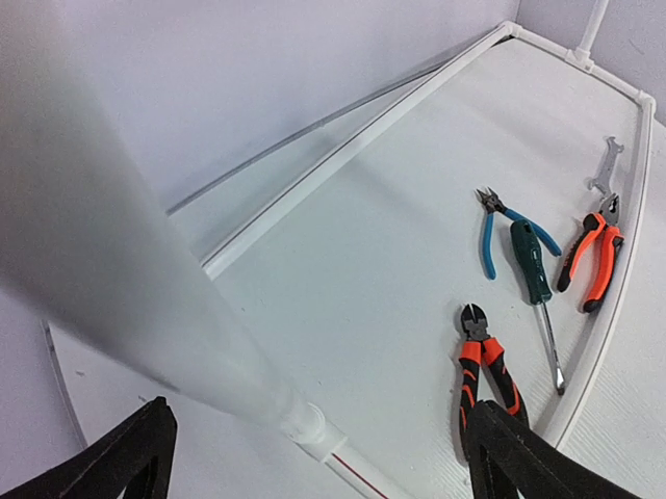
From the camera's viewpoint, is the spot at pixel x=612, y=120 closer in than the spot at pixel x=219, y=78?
No
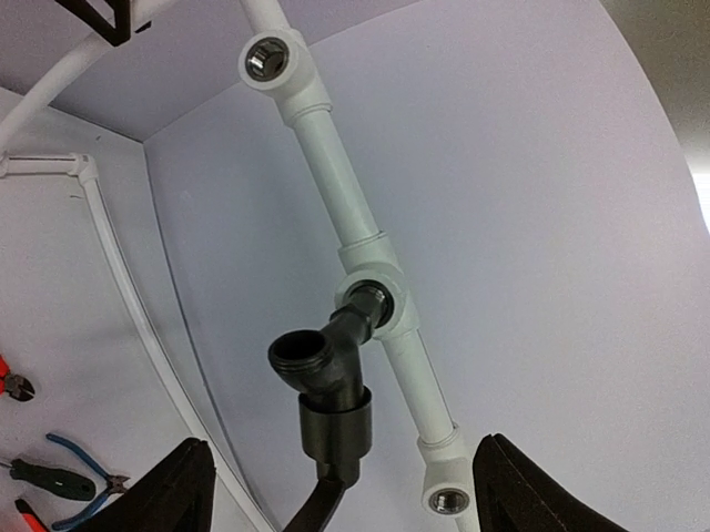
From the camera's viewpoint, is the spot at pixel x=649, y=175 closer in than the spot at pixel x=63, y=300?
No
